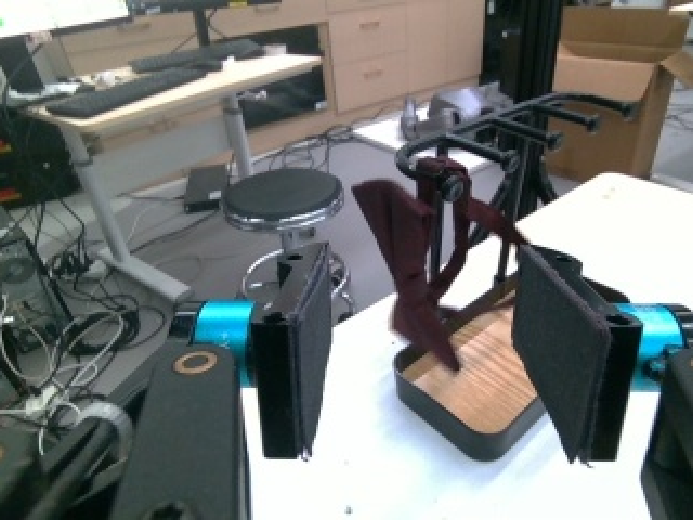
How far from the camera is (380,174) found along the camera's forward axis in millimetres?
2443

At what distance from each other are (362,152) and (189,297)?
1521 millimetres

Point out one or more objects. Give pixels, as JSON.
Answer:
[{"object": "black metal rack", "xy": [527, 115]}]

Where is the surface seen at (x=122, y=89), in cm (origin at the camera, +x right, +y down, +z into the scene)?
(-60.8, -46.4, 132.0)

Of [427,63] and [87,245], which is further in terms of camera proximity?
[427,63]

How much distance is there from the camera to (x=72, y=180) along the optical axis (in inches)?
95.20

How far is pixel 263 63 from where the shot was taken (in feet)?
5.287

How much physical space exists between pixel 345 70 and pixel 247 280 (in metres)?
1.926

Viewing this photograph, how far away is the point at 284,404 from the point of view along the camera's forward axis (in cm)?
7.7

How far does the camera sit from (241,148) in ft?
6.288

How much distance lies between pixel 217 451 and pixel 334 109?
316.9 centimetres

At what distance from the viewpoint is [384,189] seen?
24.4 centimetres

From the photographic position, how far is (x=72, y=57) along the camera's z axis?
7.024 feet

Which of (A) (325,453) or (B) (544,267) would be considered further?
(A) (325,453)

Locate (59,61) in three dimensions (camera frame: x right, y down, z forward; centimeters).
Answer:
(-124.3, -86.3, 212.0)

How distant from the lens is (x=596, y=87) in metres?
1.800

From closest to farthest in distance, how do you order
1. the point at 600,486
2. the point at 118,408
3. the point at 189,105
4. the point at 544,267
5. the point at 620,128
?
the point at 118,408, the point at 544,267, the point at 600,486, the point at 189,105, the point at 620,128

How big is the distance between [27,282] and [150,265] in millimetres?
380
